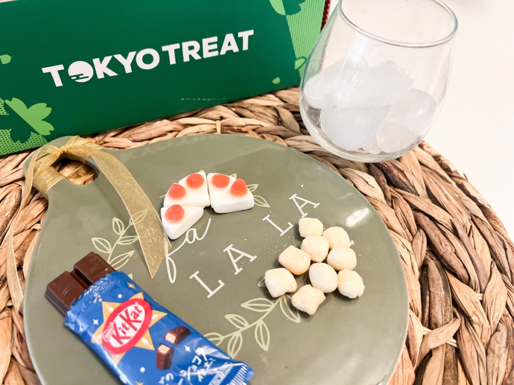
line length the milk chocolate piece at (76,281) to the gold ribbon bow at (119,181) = 7 cm.
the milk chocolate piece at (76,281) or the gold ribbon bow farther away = The gold ribbon bow.
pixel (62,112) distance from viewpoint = 35 cm.
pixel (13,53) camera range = 32 cm.
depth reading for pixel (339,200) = 34 cm.
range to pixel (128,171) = 34 cm.
